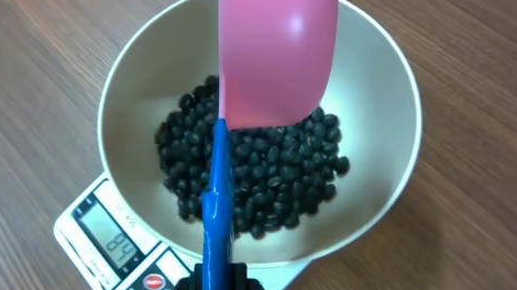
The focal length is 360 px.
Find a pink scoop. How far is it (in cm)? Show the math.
Location: (276, 1)
Edges: (219, 48), (333, 48)
Size in the image = 333 - 219 = 114 px
Physical size ≈ 3.6 cm
Distance = focal length × physical size / size in the image = 360 × 3.6 / 114 = 11.4 cm
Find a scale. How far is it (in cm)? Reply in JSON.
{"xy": [132, 268], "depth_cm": 25.0}
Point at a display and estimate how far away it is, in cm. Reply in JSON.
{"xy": [106, 231], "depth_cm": 26.2}
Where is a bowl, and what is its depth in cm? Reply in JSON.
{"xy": [166, 60], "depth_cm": 23.4}
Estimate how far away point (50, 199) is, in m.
0.297
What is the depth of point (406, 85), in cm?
18.2
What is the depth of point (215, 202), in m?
0.086
